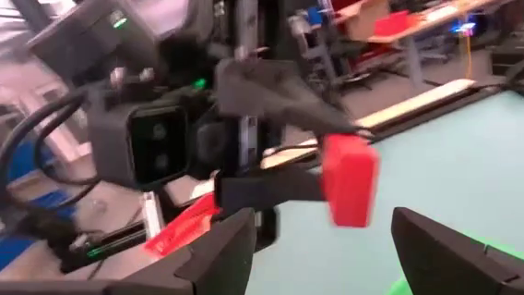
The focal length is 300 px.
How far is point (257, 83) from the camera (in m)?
0.156
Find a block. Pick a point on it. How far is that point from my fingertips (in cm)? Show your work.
Where the fingertips would meet: at (323, 218), depth ~ 10.9 cm
Block: at (349, 180), depth ~ 10.6 cm
Ahead = object depth - fingertip depth = 10.6 - 10.9 = -0.3 cm
Right of the fingertips ~ 0.9 cm
Down from the fingertips ~ -1.4 cm
Total distance = sqrt(ahead**2 + right**2 + down**2) = sqrt((-0.3)**2 + 0.9**2 + (-1.4)**2) = 1.7 cm
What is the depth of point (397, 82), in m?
3.384
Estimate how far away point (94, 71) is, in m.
0.202
